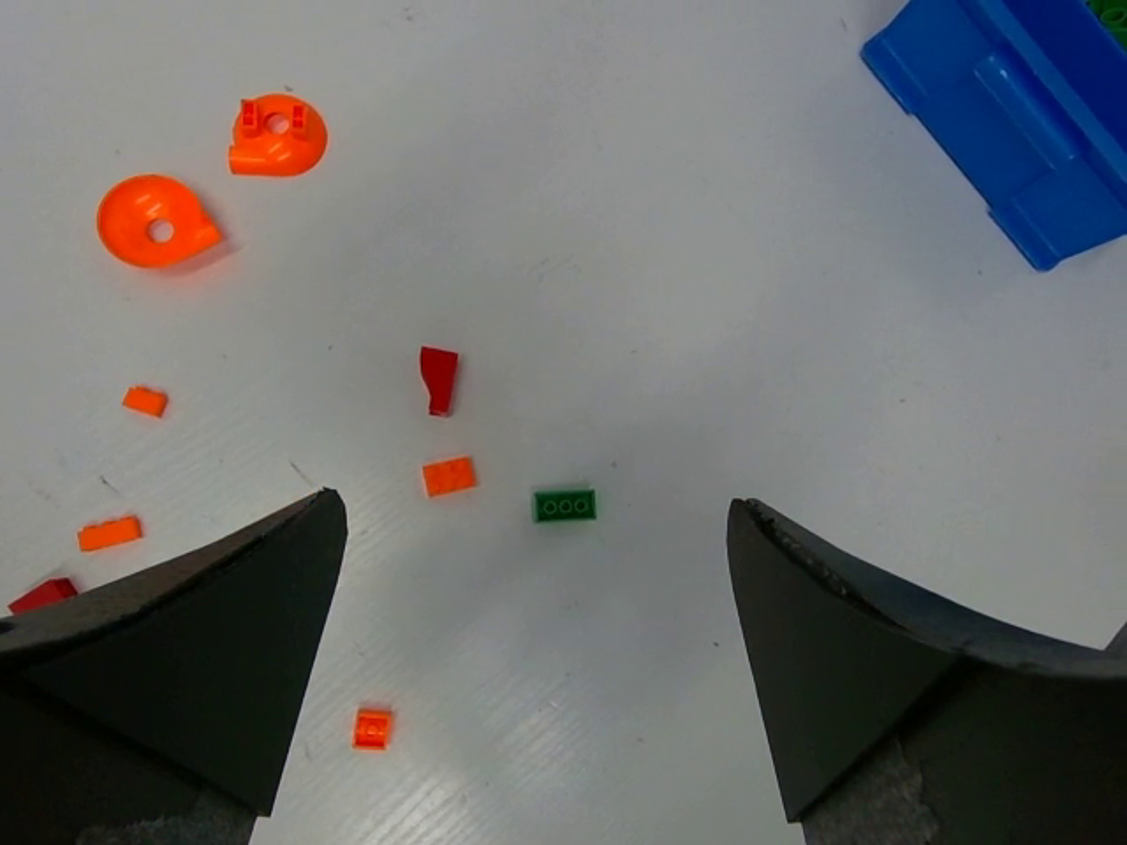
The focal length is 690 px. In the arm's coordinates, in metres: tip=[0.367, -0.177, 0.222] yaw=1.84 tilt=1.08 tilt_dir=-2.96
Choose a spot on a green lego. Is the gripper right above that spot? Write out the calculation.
Green lego: at (553, 506)
Where the gripper would land: (481, 537)
Gap right in the image ≈ 0.036 m
Gap up in the image ≈ 0.016 m
Image right, in the arm's axes = (cos(yaw), sin(yaw)) = (cos(1.84), sin(1.84)) = (-0.266, 0.964)
Image up, in the arm's axes = (-sin(yaw), cos(yaw)) = (-0.964, -0.266)
Move = gap right × image right + gap up × image up = 0.036 × (-0.266, 0.964) + 0.016 × (-0.964, -0.266) = (-0.025, 0.030) m
New position = tip + move = (0.367, -0.177) + (-0.025, 0.030) = (0.342, -0.147) m
Length of the move = √((-0.025)² + 0.030²) = 0.039 m
Lined up (within 0.02 m)? 0.039 ≥ 0.02, so no
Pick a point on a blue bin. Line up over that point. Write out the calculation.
Blue bin: at (1015, 83)
Where the gripper would land: (481, 537)
Gap right in the image ≈ 0.280 m
Gap up in the image ≈ 0.251 m
Image right, in the arm's axes = (cos(yaw), sin(yaw)) = (cos(1.84), sin(1.84)) = (-0.266, 0.964)
Image up, in the arm's axes = (-sin(yaw), cos(yaw)) = (-0.964, -0.266)
Move = gap right × image right + gap up × image up = 0.280 × (-0.266, 0.964) + 0.251 × (-0.964, -0.266) = (-0.316, 0.203) m
New position = tip + move = (0.367, -0.177) + (-0.316, 0.203) = (0.051, 0.026) m
Length of the move = √((-0.316)² + 0.203²) = 0.376 m
Lined up before moving (within 0.02 m)? 0.376 ≥ 0.02, so no
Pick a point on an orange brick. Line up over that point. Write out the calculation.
Orange brick: at (448, 476)
Where the gripper would land: (481, 537)
Gap right in the image ≈ -0.018 m
Gap up in the image ≈ 0.030 m
Image right, in the arm's axes = (cos(yaw), sin(yaw)) = (cos(1.84), sin(1.84)) = (-0.266, 0.964)
Image up, in the arm's axes = (-sin(yaw), cos(yaw)) = (-0.964, -0.266)
Move = gap right × image right + gap up × image up = -0.018 × (-0.266, 0.964) + 0.030 × (-0.964, -0.266) = (-0.024, -0.025) m
New position = tip + move = (0.367, -0.177) + (-0.024, -0.025) = (0.343, -0.202) m
Length of the move = √((-0.024)² + (-0.025)²) = 0.035 m
Lined up before moving (within 0.02 m)? 0.035 ≥ 0.02, so no
